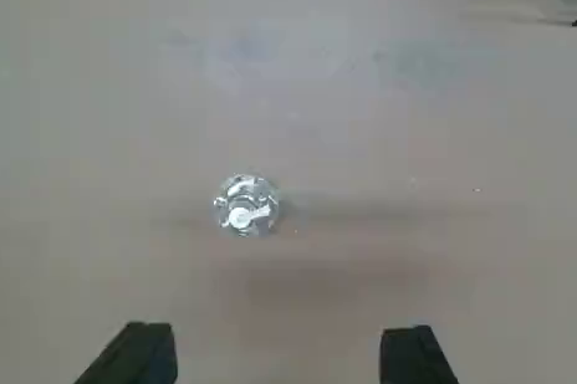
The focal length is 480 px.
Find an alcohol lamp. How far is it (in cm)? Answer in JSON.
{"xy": [246, 205], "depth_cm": 60.2}
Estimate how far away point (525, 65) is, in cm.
59.0
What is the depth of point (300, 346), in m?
0.635
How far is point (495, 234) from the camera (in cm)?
61.8
